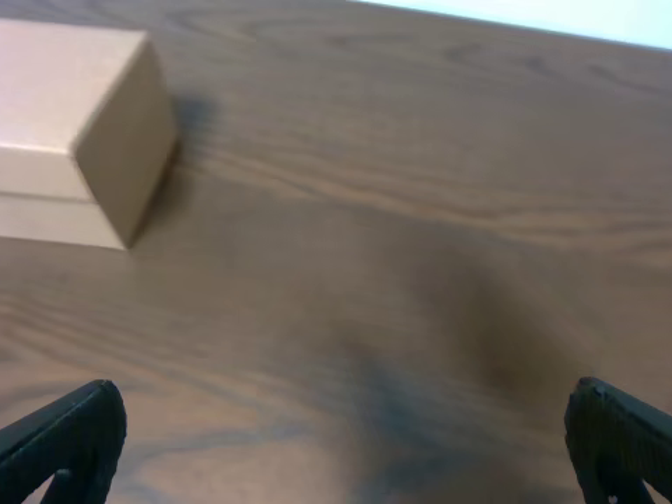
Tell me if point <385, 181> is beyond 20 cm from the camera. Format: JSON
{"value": true}
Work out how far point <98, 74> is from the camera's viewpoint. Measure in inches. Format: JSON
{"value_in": 11.8}
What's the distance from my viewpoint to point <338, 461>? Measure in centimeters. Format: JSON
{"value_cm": 26.5}
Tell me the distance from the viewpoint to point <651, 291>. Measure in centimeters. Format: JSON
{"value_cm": 34.0}
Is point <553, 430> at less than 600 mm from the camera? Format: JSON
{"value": true}
